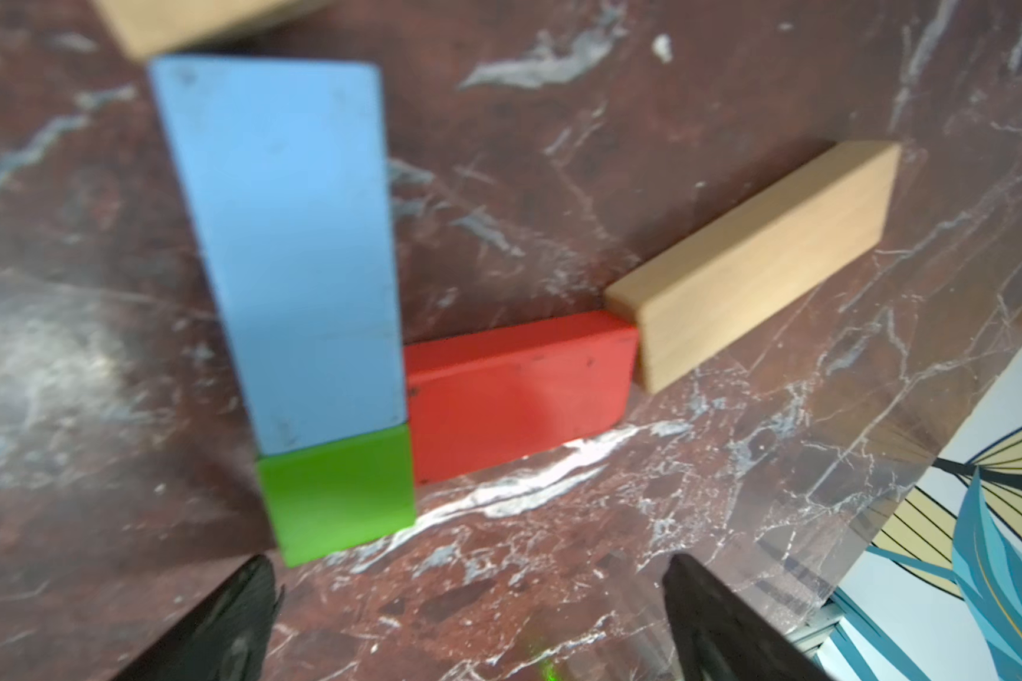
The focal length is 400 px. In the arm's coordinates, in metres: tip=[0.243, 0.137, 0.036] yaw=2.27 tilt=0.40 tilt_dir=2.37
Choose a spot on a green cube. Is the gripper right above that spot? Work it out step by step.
Green cube: pixel (338, 490)
Going straight down, the gripper lands at: (435, 491)
Error right in the image ~ -0.026 m
Error up in the image ~ 0.025 m
Image right, in the arm's axes = (cos(yaw), sin(yaw)) = (cos(2.27), sin(2.27)) = (-0.644, 0.765)
Image up, in the arm's axes = (-sin(yaw), cos(yaw)) = (-0.765, -0.644)
Move = error right * image right + error up * image up = -0.026 * (-0.644, 0.765) + 0.025 * (-0.765, -0.644) = (-0.002, -0.036) m
Goal = tip + move = (0.243, 0.137) + (-0.002, -0.036) = (0.241, 0.101) m
Length of the move = sqrt((-0.002)**2 + (-0.036)**2) = 0.036 m
Lined up (within 0.02 m)? 0.036 >= 0.02, so no
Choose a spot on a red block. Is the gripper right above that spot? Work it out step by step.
Red block: pixel (511, 391)
Going straight down, the gripper lands at: (435, 491)
Error right in the image ~ 0.015 m
Error up in the image ~ 0.037 m
Image right, in the arm's axes = (cos(yaw), sin(yaw)) = (cos(2.27), sin(2.27)) = (-0.644, 0.765)
Image up, in the arm's axes = (-sin(yaw), cos(yaw)) = (-0.765, -0.644)
Move = error right * image right + error up * image up = 0.015 * (-0.644, 0.765) + 0.037 * (-0.765, -0.644) = (-0.038, -0.012) m
Goal = tip + move = (0.243, 0.137) + (-0.038, -0.012) = (0.205, 0.125) m
Length of the move = sqrt((-0.038)**2 + (-0.012)**2) = 0.040 m
Lined up (within 0.02 m)? 0.040 >= 0.02, so no
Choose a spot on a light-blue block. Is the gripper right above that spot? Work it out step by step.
Light-blue block: pixel (275, 126)
Going straight down, the gripper lands at: (435, 491)
Error right in the image ~ -0.027 m
Error up in the image ~ 0.088 m
Image right, in the arm's axes = (cos(yaw), sin(yaw)) = (cos(2.27), sin(2.27)) = (-0.644, 0.765)
Image up, in the arm's axes = (-sin(yaw), cos(yaw)) = (-0.765, -0.644)
Move = error right * image right + error up * image up = -0.027 * (-0.644, 0.765) + 0.088 * (-0.765, -0.644) = (-0.050, -0.077) m
Goal = tip + move = (0.243, 0.137) + (-0.050, -0.077) = (0.193, 0.060) m
Length of the move = sqrt((-0.050)**2 + (-0.077)**2) = 0.092 m
Lined up (within 0.02 m)? 0.092 >= 0.02, so no
